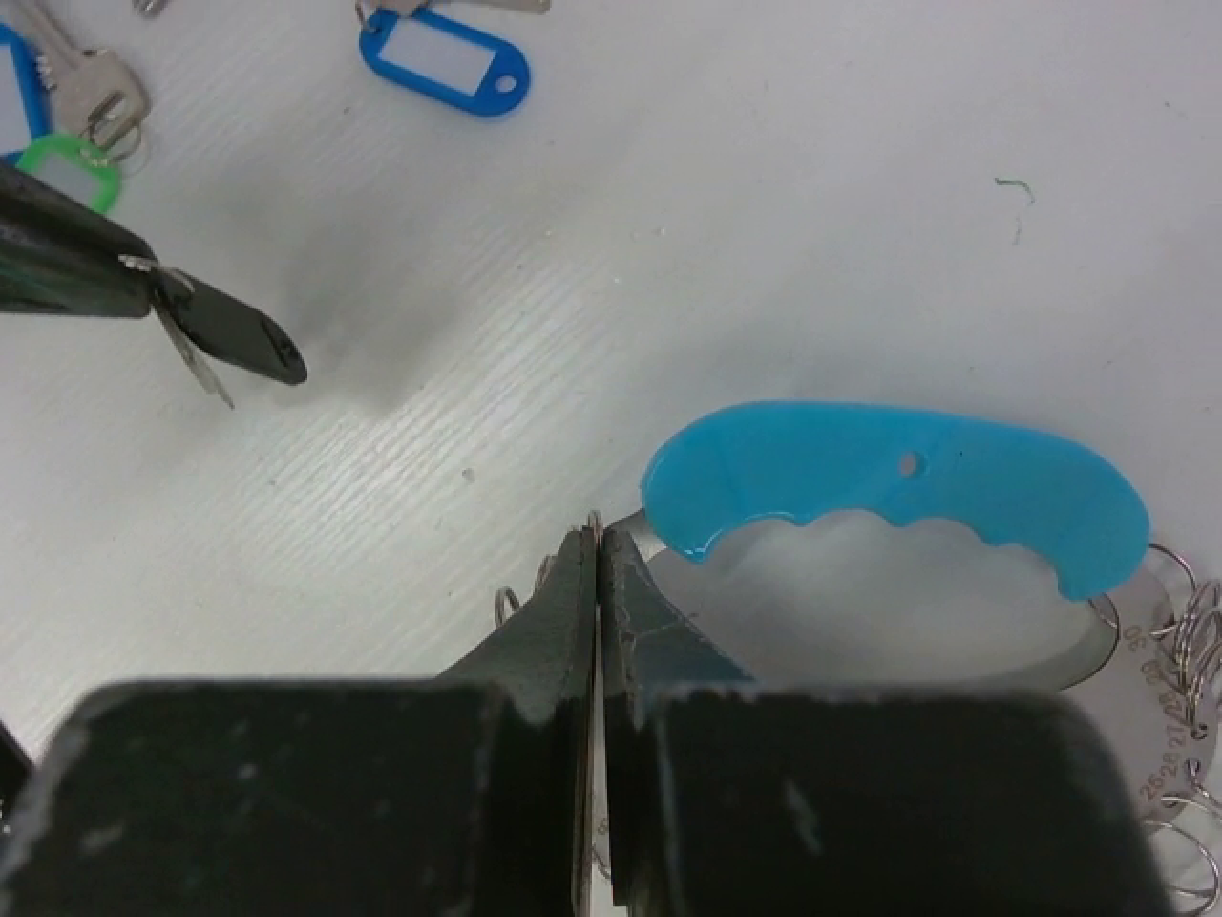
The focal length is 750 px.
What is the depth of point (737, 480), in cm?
15.9
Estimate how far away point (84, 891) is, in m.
0.03
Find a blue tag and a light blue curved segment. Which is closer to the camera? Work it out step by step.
Blue tag: at (426, 52), depth ≈ 20.0 cm
Light blue curved segment: at (774, 459), depth ≈ 15.9 cm
Depths: 15.9 < 20.0
Closer to the camera: light blue curved segment
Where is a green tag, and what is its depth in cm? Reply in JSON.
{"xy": [62, 161], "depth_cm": 20.8}
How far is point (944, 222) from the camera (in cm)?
18.8
